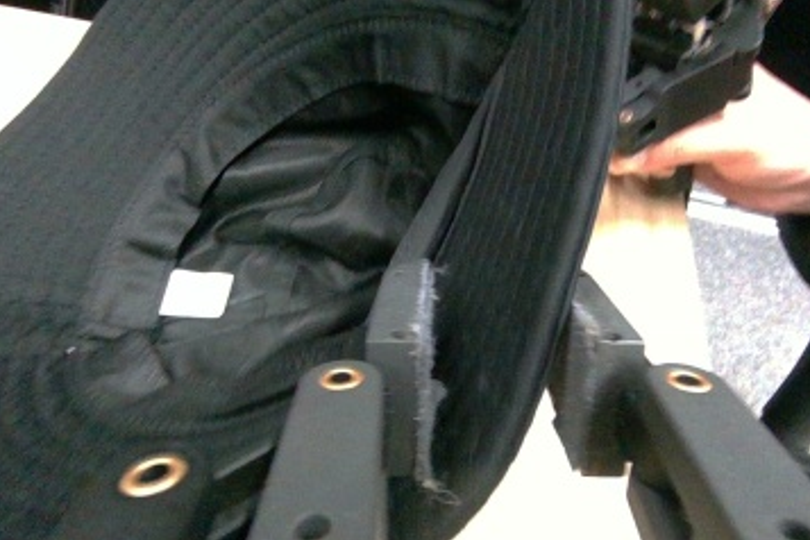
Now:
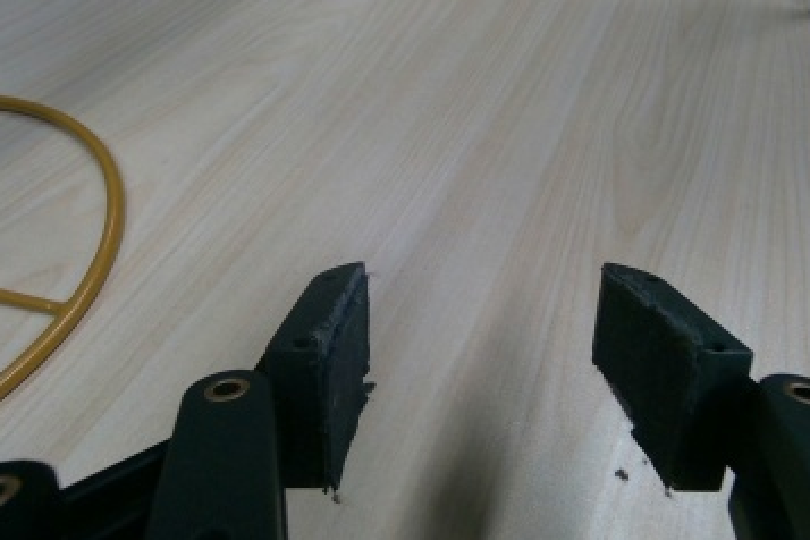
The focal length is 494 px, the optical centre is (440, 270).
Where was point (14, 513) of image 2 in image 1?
on the gripper
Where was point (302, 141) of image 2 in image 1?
out of view
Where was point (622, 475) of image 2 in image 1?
out of view
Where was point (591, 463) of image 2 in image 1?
out of view
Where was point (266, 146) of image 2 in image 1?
out of view
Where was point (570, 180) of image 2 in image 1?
out of view
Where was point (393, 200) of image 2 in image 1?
out of view
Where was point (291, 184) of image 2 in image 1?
out of view
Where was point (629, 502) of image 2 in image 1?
out of view
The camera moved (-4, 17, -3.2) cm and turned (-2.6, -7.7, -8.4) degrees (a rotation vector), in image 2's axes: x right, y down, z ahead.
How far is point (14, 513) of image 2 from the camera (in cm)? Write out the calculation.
Same point in image 1: it moves with the camera, so can't triangulate
Depth by eye ≈ 4.9 cm
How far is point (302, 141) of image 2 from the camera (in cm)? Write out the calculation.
Same point in image 1: out of view, so can't triangulate
Depth by eye ≈ 20.0 cm
